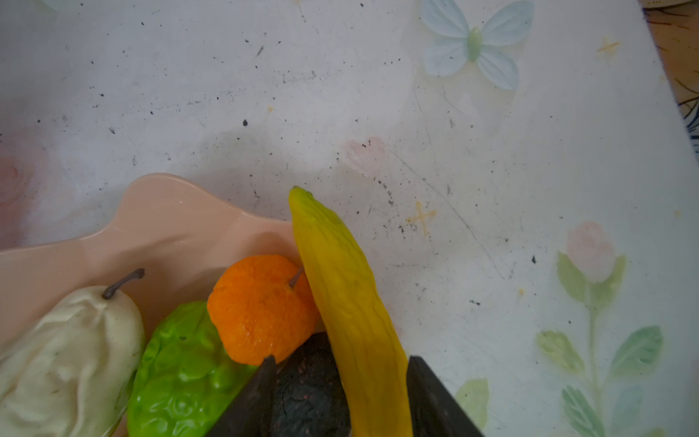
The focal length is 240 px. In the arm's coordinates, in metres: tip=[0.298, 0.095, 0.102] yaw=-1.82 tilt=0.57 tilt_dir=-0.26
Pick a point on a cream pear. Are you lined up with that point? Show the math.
Cream pear: pixel (68, 359)
Where the gripper would land: (339, 362)
Offset right in the picture: about -0.116 m
Offset up in the picture: about 0.001 m
Picture right, in the arm's axes = (cos(yaw), sin(yaw)) = (cos(-1.82), sin(-1.82)) = (-0.247, -0.969)
Picture up, in the arm's axes = (-sin(yaw), cos(yaw)) = (0.969, -0.247)
Move = offset right * picture right + offset up * picture up = -0.116 * (-0.247, -0.969) + 0.001 * (0.969, -0.247) = (0.030, 0.112) m
New position = tip + move = (0.298, 0.095) + (0.030, 0.112) = (0.328, 0.207) m
Length of the move = sqrt(0.030^2 + 0.112^2) = 0.116 m
Lined up (within 0.02 m)? 0.116 >= 0.02, so no
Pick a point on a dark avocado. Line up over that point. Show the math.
Dark avocado: pixel (307, 390)
Where the gripper would land: (339, 362)
Offset right in the picture: about -0.015 m
Offset up in the picture: about -0.020 m
Picture right, in the arm's axes = (cos(yaw), sin(yaw)) = (cos(-1.82), sin(-1.82)) = (-0.247, -0.969)
Picture up, in the arm's axes = (-sin(yaw), cos(yaw)) = (0.969, -0.247)
Move = offset right * picture right + offset up * picture up = -0.015 * (-0.247, -0.969) + (-0.020) * (0.969, -0.247) = (-0.016, 0.019) m
New position = tip + move = (0.298, 0.095) + (-0.016, 0.019) = (0.282, 0.114) m
Length of the move = sqrt((-0.016)^2 + 0.019^2) = 0.025 m
Lined up to begin with (within 0.02 m)? 0.025 >= 0.02, so no
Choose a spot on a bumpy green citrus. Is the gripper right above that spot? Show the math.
Bumpy green citrus: pixel (181, 378)
Where the gripper would land: (339, 362)
Offset right in the picture: about -0.072 m
Offset up in the picture: about -0.010 m
Picture right, in the arm's axes = (cos(yaw), sin(yaw)) = (cos(-1.82), sin(-1.82)) = (-0.247, -0.969)
Picture up, in the arm's axes = (-sin(yaw), cos(yaw)) = (0.969, -0.247)
Move = offset right * picture right + offset up * picture up = -0.072 * (-0.247, -0.969) + (-0.010) * (0.969, -0.247) = (0.008, 0.072) m
New position = tip + move = (0.298, 0.095) + (0.008, 0.072) = (0.306, 0.167) m
Length of the move = sqrt(0.008^2 + 0.072^2) = 0.072 m
Lined up (within 0.02 m)? 0.072 >= 0.02, so no
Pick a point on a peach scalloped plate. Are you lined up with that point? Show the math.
Peach scalloped plate: pixel (170, 227)
Where the gripper would land: (339, 362)
Offset right in the picture: about -0.095 m
Offset up in the picture: about 0.057 m
Picture right, in the arm's axes = (cos(yaw), sin(yaw)) = (cos(-1.82), sin(-1.82)) = (-0.247, -0.969)
Picture up, in the arm's axes = (-sin(yaw), cos(yaw)) = (0.969, -0.247)
Move = offset right * picture right + offset up * picture up = -0.095 * (-0.247, -0.969) + 0.057 * (0.969, -0.247) = (0.079, 0.078) m
New position = tip + move = (0.298, 0.095) + (0.079, 0.078) = (0.377, 0.173) m
Length of the move = sqrt(0.079^2 + 0.078^2) = 0.111 m
Lined up (within 0.02 m)? 0.111 >= 0.02, so no
